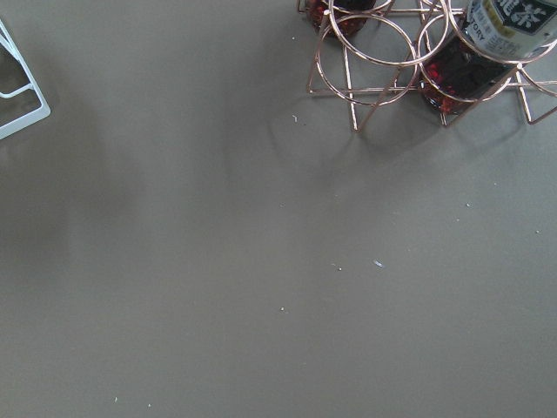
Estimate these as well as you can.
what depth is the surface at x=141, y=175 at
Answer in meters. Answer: 0.365 meters.
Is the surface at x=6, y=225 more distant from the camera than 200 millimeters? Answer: Yes.
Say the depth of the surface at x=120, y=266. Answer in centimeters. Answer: 34.6 centimeters.
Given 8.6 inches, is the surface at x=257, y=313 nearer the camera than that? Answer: No.
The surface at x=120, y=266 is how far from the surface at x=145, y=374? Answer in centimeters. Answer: 9.1 centimeters.
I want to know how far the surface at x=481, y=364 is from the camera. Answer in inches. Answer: 13.8 inches.
